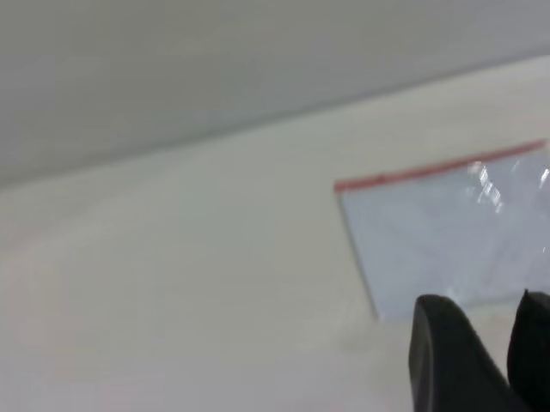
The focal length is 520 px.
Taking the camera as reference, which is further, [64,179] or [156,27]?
[64,179]

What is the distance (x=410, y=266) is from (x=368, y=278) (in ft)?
0.202

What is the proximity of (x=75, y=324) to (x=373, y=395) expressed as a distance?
38.9 centimetres

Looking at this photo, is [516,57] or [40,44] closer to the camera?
[40,44]

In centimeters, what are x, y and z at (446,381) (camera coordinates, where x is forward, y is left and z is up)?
(8.8, -2.8, -2.8)

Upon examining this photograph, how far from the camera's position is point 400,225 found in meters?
0.759

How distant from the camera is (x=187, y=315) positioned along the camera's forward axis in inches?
27.28

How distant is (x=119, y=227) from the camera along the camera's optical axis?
77.5cm

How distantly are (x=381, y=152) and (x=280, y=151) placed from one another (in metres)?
0.160

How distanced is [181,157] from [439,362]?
784mm

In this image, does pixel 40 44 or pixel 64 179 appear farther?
pixel 64 179

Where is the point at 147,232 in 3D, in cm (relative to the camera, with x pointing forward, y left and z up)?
(77.0, 19.5, -2.9)

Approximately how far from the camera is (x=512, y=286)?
27.58 inches

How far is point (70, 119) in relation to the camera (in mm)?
746

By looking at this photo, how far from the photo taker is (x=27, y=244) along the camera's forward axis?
30.05 inches

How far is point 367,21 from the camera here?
0.757m

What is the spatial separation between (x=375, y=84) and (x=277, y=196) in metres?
0.261

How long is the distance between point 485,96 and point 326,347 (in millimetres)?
524

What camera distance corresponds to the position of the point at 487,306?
2.251 feet

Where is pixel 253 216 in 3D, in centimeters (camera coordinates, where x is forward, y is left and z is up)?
(78.0, 4.1, -0.7)

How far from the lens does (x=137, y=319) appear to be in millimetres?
692
